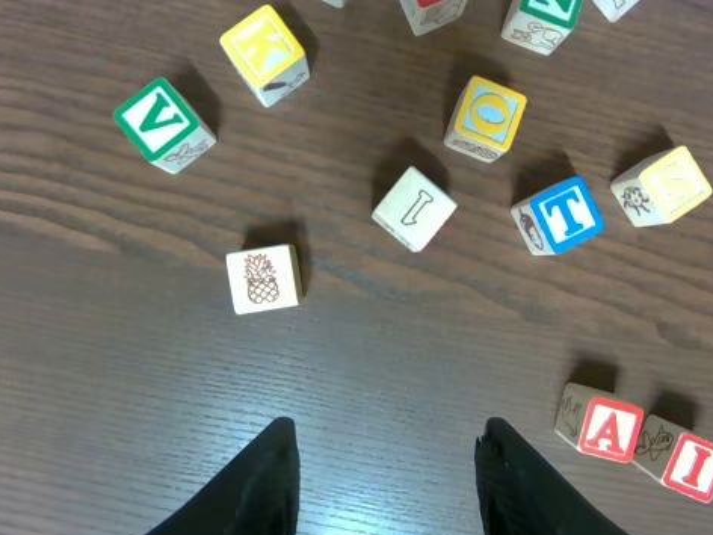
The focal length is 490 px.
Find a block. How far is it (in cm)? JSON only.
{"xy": [262, 46], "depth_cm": 23.2}
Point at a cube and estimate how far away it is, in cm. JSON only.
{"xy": [157, 120], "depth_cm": 22.9}
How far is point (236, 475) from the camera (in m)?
0.072
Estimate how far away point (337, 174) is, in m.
0.266
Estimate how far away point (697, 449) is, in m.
0.251
